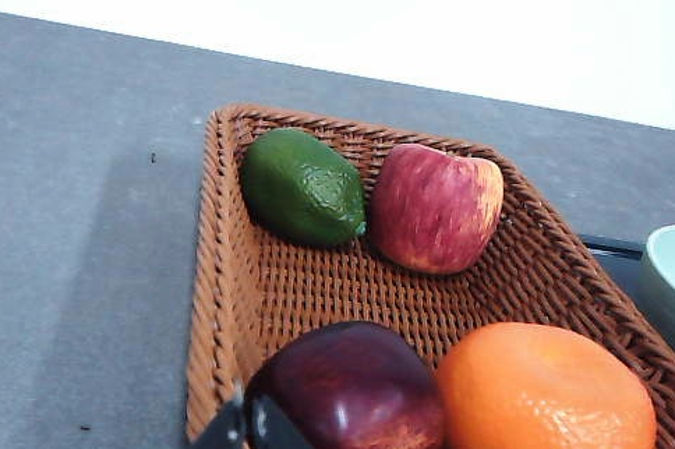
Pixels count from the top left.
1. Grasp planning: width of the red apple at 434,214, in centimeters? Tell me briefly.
The width of the red apple at 434,214 is 7 centimetres.
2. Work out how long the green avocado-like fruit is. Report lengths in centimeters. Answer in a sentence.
Measured end to end, the green avocado-like fruit is approximately 8 centimetres.
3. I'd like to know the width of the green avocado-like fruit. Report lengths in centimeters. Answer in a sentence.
The real-world width of the green avocado-like fruit is close to 6 centimetres.
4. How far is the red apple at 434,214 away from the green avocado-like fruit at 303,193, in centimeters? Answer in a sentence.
In the real scene, the red apple at 434,214 and the green avocado-like fruit at 303,193 are separated by 7 centimetres, point to point.
